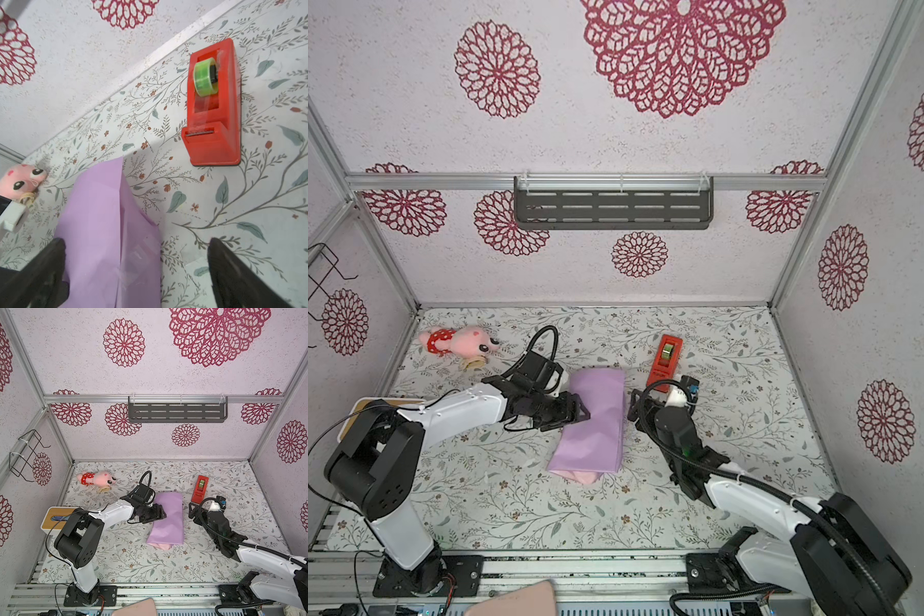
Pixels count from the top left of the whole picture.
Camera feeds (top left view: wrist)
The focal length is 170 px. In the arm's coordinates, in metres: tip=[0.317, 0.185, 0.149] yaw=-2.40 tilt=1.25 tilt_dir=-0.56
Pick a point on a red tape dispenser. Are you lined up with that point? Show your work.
Red tape dispenser: pixel (211, 106)
Where the gripper would land, going straight down: (217, 271)
Error right in the image ≈ 0.057 m, ignoring height (the point only appears left of the landing spot because of the viewpoint)
Error up in the image ≈ 0.157 m
Image right, in the arm's axes = (cos(yaw), sin(yaw)) = (cos(-2.40), sin(-2.40)) = (-0.737, -0.675)
Image up, in the arm's axes = (-sin(yaw), cos(yaw)) = (0.675, -0.737)
Move = error right · image right + error up · image up = 0.057 · (-0.737, -0.675) + 0.157 · (0.675, -0.737) = (0.064, -0.154) m
Target = tip + move = (0.317, 0.185) + (0.064, -0.154) = (0.381, 0.031) m
Length of the move = √(0.064² + (-0.154)²) = 0.167 m
Lined up (within 0.02 m)? 0.167 ≥ 0.02, so no
